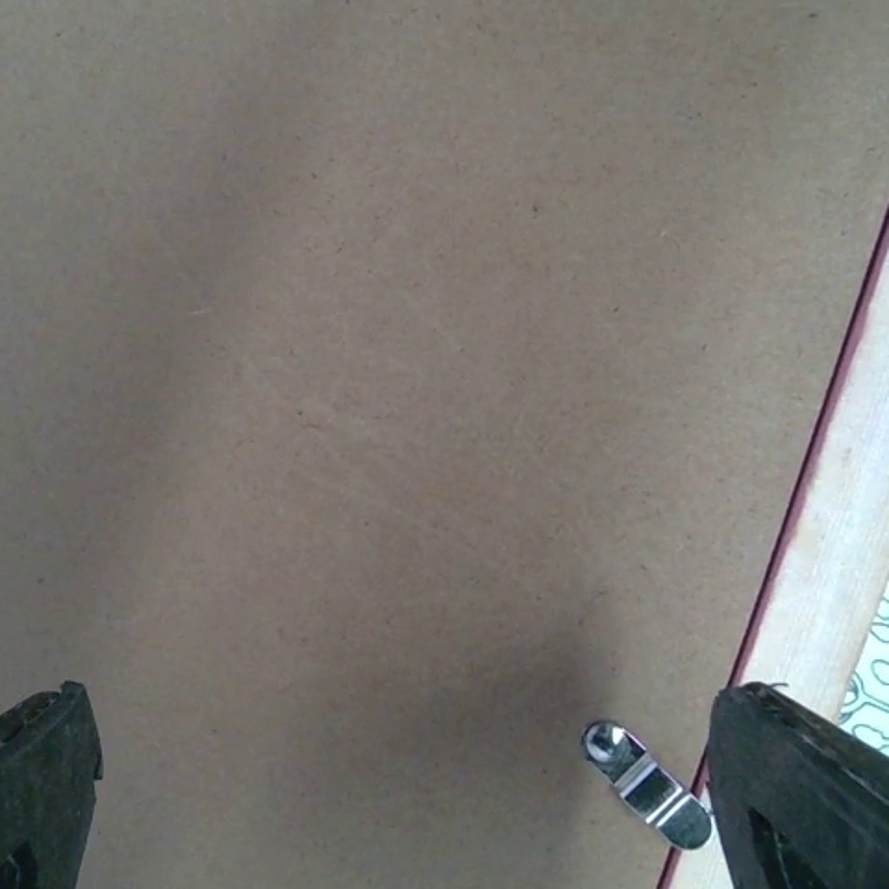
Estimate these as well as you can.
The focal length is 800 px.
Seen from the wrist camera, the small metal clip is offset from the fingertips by 1.6 in to the right.
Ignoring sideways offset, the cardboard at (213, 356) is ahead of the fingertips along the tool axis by 2.2 in.
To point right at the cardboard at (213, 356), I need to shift 1.2 in to the left and 1.1 in up.
